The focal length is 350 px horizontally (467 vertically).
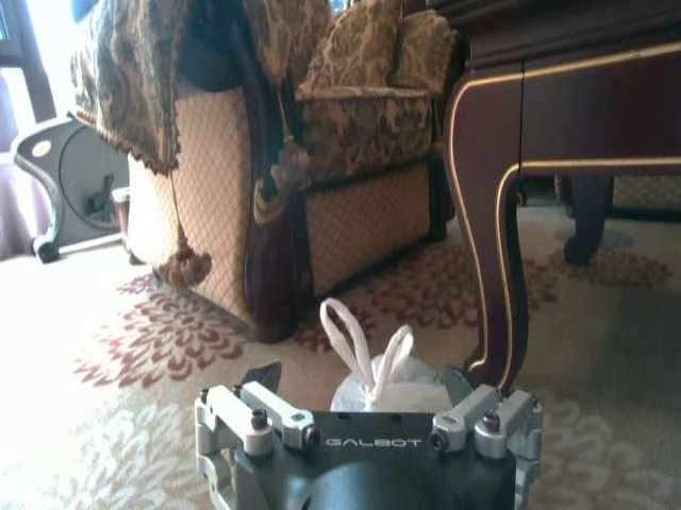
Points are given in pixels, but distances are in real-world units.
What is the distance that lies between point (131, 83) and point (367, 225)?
2.128ft

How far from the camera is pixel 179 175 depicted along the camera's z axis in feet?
3.007

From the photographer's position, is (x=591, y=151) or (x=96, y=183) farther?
(x=96, y=183)

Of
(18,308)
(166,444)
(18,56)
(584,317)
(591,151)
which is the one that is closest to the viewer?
(591,151)

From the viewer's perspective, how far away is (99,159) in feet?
6.527

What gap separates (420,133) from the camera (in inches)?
43.84

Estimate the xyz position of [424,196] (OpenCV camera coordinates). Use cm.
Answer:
(29.0, -17.5, 127.3)

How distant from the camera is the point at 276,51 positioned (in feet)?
2.421

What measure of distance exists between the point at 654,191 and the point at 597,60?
1233mm

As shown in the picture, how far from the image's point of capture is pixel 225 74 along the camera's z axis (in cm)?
70.2

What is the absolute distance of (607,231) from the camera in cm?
129.5

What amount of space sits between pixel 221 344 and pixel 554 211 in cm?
149.5

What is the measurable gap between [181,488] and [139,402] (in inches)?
10.15

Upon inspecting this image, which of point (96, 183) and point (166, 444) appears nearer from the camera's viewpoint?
point (166, 444)

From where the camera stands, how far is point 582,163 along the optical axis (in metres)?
0.451

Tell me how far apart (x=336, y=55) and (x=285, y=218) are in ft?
2.540

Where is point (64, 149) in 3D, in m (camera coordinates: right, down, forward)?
(-1.519, -0.449, 1.869)

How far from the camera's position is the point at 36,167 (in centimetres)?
179.7

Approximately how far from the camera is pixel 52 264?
5.633ft

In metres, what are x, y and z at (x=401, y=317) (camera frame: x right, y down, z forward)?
(0.149, 0.113, 0.909)

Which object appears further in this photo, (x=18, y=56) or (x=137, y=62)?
(x=18, y=56)

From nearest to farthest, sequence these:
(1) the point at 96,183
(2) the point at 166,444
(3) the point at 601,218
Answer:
(2) the point at 166,444
(3) the point at 601,218
(1) the point at 96,183

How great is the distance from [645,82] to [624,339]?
18.75 inches
